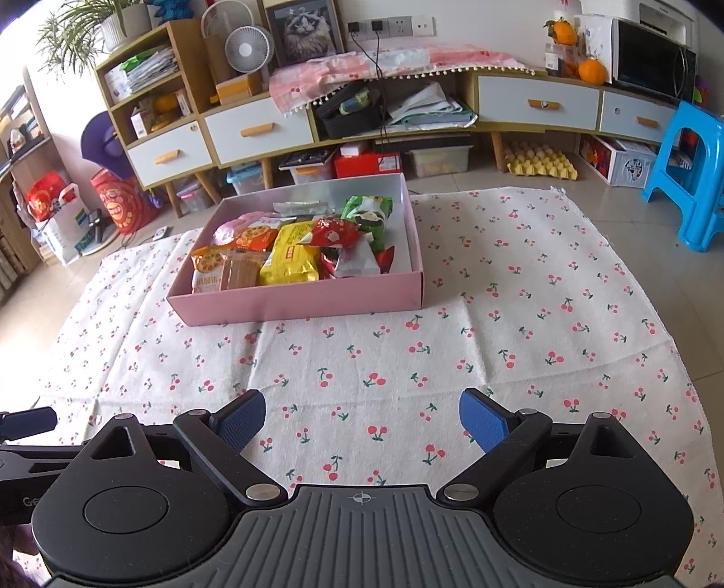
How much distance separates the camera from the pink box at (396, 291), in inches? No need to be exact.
11 inches.
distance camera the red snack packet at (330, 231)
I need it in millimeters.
290 millimeters.
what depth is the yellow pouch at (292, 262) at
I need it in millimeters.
298 millimeters.
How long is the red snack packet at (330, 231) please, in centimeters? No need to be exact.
4 centimeters.
